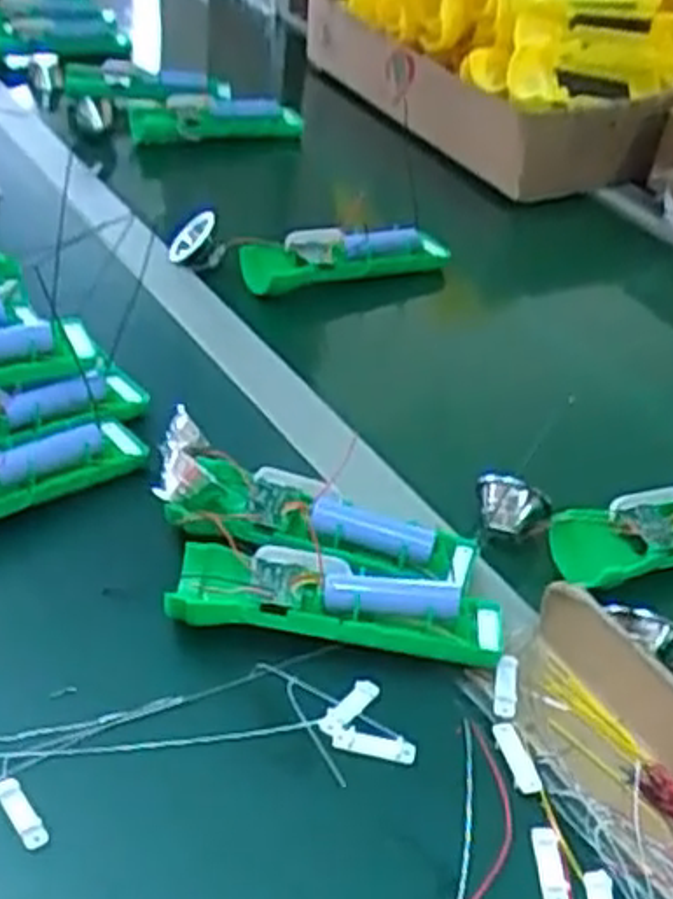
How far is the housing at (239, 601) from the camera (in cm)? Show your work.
Edges: (176, 581), (502, 628)
True span ≈ 16.4 cm
Span in the image = √((502 − 176)² + (628 − 581)²) = 329 px
Focal length ≈ 1090 px
Depth = focal length × true span / span in the image = 1090 × 16.4 / 329 = 54.3 cm
